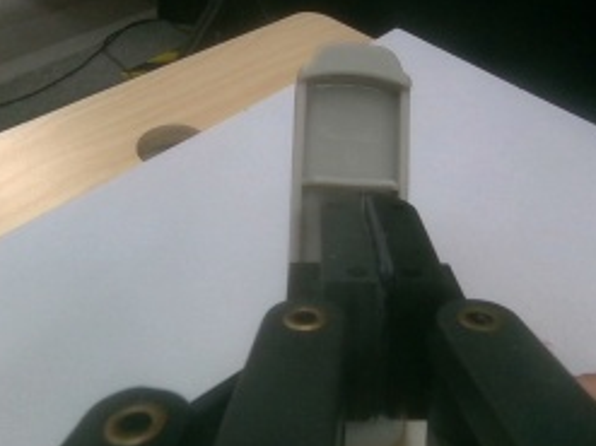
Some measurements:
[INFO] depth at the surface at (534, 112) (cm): 41.2
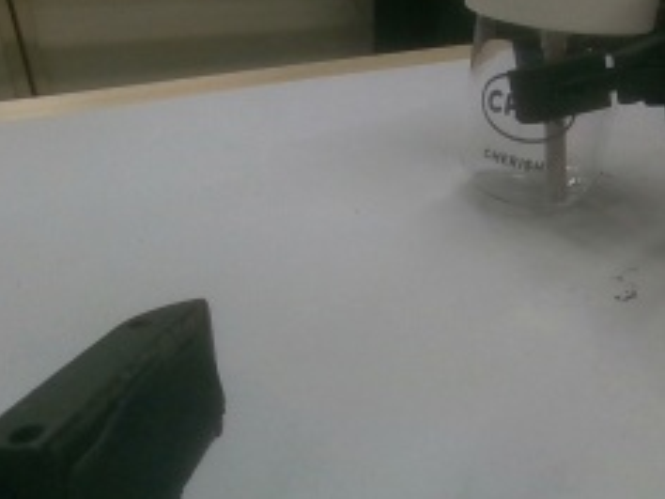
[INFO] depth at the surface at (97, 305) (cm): 23.7
